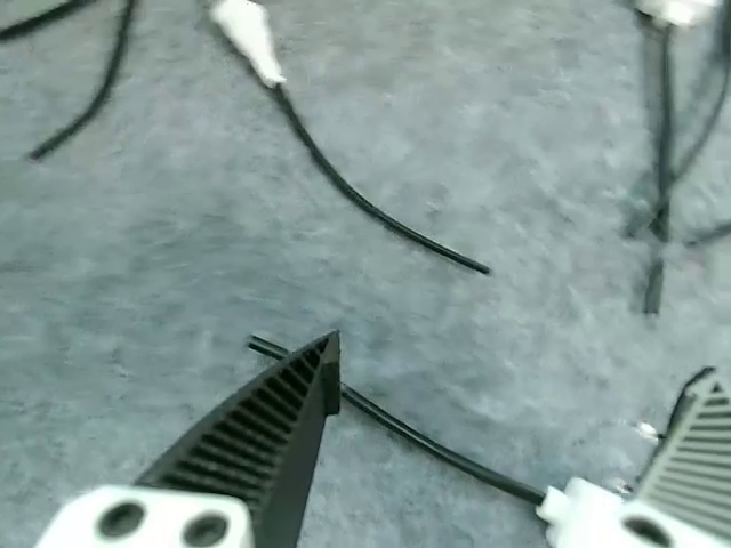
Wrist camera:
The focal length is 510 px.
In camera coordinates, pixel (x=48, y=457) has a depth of 0.208 m.
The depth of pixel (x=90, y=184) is 0.228 m.
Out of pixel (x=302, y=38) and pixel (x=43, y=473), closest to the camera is pixel (x=43, y=473).
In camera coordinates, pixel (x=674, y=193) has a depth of 0.218 m.
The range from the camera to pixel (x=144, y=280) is 0.219 m.
